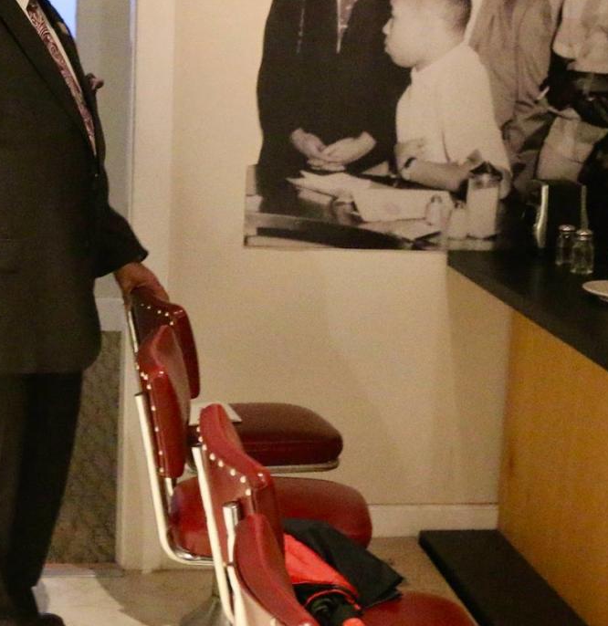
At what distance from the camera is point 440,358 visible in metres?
3.50

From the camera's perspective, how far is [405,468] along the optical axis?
11.7 feet

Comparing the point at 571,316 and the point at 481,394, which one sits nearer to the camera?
the point at 571,316

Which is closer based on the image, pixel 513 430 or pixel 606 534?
pixel 606 534

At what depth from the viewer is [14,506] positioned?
289cm

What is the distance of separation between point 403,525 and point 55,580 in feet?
3.03

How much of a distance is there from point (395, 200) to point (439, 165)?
0.14 meters

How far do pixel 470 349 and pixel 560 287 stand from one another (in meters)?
0.55

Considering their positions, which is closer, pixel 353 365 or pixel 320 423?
pixel 320 423

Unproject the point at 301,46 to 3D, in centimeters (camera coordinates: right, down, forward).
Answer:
(-1, -66, 326)

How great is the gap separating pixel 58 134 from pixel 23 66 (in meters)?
0.15

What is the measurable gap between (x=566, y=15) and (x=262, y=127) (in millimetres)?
814

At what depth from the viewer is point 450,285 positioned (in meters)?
3.45

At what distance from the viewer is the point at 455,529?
11.8 ft

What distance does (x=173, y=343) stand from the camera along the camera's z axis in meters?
2.47

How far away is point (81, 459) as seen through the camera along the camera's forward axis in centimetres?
426

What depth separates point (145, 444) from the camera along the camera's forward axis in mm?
2365

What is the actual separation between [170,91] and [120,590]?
122cm

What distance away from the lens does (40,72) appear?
256 centimetres

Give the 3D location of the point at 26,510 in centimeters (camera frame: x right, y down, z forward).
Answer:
(-61, 43, 294)

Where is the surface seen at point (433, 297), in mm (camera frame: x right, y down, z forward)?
(335, -39, 3454)
